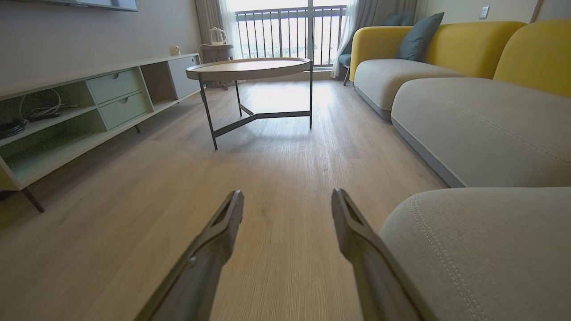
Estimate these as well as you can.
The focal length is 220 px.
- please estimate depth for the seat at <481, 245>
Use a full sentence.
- The estimated depth of the seat at <481, 245> from the camera is 0.9 feet.
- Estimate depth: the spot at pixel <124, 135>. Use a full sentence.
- Relative to the camera, the spot at pixel <124, 135> sits at a depth of 5.7 feet.
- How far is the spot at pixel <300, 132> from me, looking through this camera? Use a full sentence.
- The distance from the camera to the spot at pixel <300, 132> comes out to 5.1 feet.
